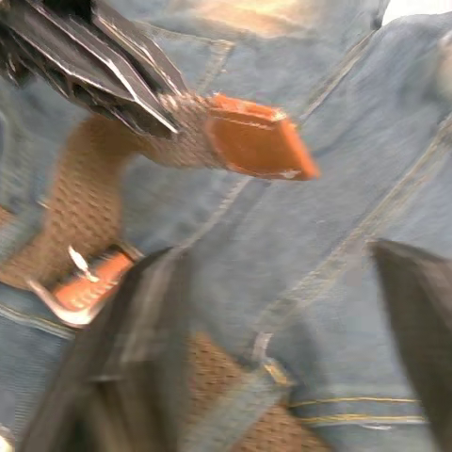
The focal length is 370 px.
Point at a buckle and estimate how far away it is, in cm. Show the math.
Position in the image: (77, 298)
Endpoints: (49, 309), (119, 244)
Apparent size = √((119 - 49)² + (309 - 244)²) = 96 px
Actual size ≈ 4.0 cm
Distance from the camera = focal length · actual size / apparent size = 370 · 4.0 / 96 = 15.4 cm
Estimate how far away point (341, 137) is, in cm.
23.8
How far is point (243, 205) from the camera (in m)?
0.210
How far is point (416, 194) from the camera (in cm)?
21.6
